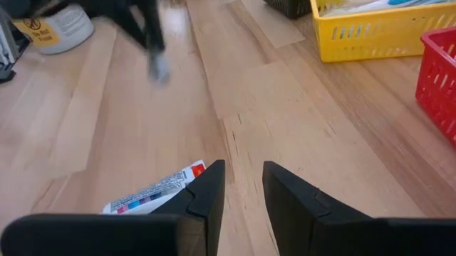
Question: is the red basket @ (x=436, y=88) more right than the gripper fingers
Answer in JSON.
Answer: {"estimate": true}

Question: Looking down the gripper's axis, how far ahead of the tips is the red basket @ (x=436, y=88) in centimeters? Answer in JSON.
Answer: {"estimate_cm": 7.4}

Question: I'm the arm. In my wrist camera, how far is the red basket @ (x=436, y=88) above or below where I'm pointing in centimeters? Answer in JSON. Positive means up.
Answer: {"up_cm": 2.5}

